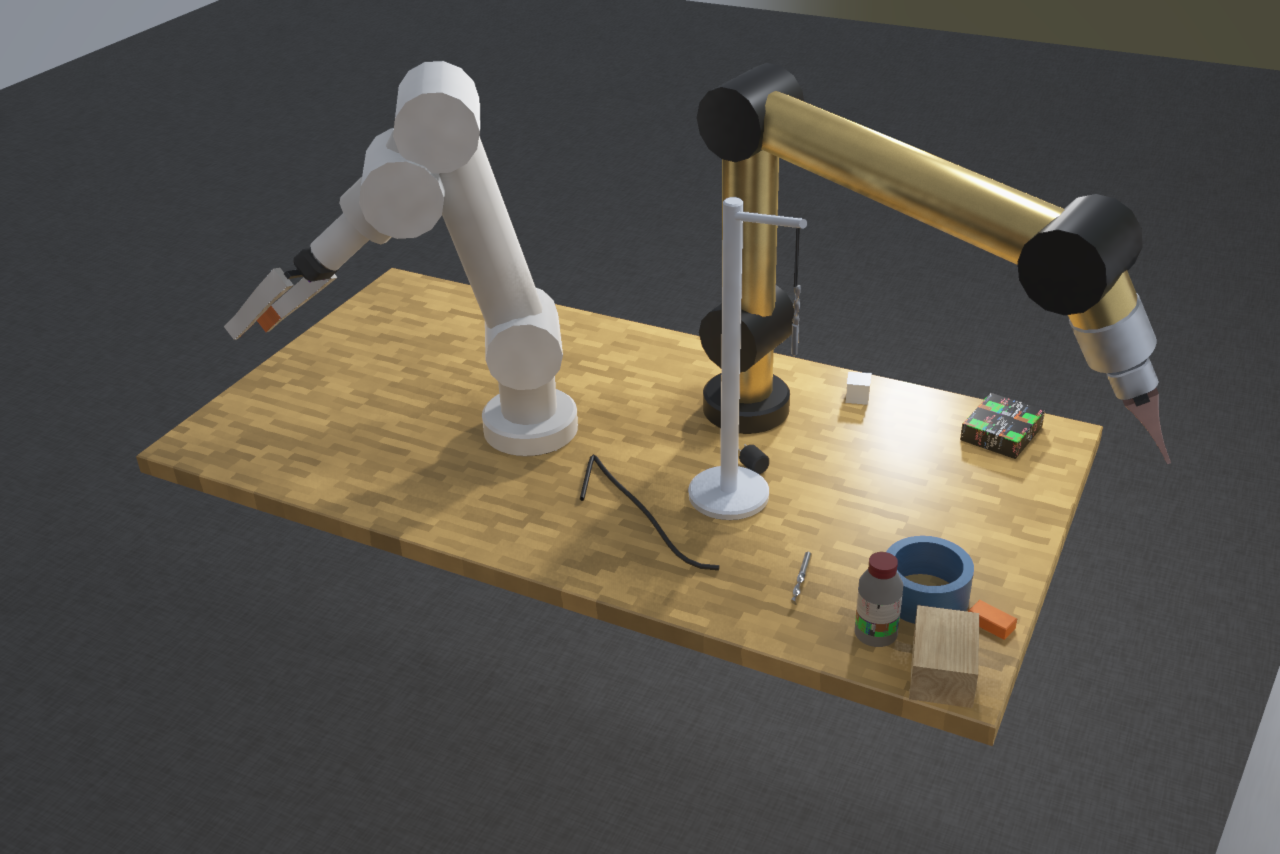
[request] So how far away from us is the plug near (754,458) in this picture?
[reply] Looking through the camera, the plug near (754,458) is about 5.5 ft away.
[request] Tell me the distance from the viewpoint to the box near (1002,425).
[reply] The distance between the camera and the box near (1002,425) comes out to 5.7 ft.
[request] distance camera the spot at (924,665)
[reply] The range from the camera to the spot at (924,665) is 4.4 ft.
